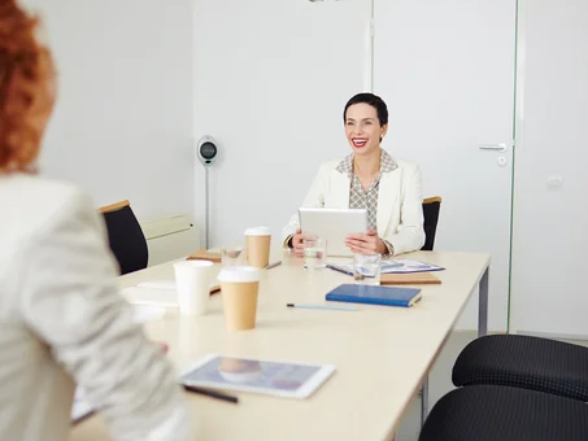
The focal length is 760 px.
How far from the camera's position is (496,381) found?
222cm

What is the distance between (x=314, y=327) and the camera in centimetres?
171

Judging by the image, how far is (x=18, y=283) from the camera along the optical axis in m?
0.81

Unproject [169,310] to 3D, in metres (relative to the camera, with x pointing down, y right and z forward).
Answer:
(0.22, -0.31, 1.89)

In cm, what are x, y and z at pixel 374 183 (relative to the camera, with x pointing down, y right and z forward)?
(-16, 36, 337)

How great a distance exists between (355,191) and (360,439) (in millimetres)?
2390

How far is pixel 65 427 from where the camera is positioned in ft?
3.14

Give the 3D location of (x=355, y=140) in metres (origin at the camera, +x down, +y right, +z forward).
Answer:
(-0.35, 0.27, 3.37)

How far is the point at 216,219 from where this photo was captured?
18.2ft

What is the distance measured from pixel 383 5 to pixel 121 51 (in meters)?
1.68

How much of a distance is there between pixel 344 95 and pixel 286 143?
1.73 feet

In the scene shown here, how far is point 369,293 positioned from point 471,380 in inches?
19.0

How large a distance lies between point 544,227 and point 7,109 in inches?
170

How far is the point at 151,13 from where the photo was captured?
4912 mm

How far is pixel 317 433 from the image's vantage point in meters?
1.06

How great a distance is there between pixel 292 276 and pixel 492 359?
0.67 meters

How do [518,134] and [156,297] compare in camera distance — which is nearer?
[156,297]

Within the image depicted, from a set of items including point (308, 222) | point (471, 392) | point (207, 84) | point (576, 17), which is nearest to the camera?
point (471, 392)

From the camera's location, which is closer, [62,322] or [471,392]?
[62,322]

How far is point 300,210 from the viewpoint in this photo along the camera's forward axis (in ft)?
8.95

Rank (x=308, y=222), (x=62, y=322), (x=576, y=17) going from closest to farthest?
(x=62, y=322) < (x=308, y=222) < (x=576, y=17)

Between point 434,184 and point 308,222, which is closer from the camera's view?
point 308,222

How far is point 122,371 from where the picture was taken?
34.1 inches
